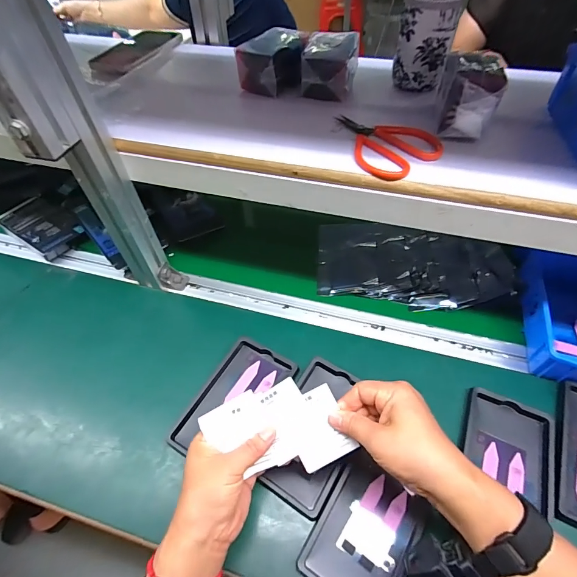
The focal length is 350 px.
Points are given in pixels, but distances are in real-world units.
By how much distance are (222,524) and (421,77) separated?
1.742 feet

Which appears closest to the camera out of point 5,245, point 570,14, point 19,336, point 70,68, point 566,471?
point 70,68

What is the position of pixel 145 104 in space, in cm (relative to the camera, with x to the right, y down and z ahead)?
(-18.1, -23.4, 45.0)

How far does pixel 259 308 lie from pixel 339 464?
0.243 metres

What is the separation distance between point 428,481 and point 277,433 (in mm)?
137

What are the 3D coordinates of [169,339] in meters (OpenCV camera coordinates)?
(-0.171, 0.073, 0.510)

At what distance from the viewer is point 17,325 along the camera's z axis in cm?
53.4

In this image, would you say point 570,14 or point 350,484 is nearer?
point 350,484

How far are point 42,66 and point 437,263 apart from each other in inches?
20.42

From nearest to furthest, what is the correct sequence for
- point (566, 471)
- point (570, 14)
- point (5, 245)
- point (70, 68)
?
point (70, 68) → point (566, 471) → point (5, 245) → point (570, 14)

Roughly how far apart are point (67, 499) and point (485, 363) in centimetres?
53.4

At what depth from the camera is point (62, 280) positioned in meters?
0.579

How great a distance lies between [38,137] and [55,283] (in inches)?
12.64

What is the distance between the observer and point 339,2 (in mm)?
2275

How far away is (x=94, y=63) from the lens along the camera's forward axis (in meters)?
0.520

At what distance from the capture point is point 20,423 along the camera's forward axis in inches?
17.10

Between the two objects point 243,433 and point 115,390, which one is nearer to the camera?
point 243,433

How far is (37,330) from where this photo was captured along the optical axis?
20.58 inches

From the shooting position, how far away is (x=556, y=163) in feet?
1.234

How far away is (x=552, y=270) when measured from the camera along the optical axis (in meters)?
0.503

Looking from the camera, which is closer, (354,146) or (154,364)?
(354,146)

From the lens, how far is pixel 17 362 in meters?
0.492

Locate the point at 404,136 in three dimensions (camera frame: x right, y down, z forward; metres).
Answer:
(0.128, -0.168, 0.391)
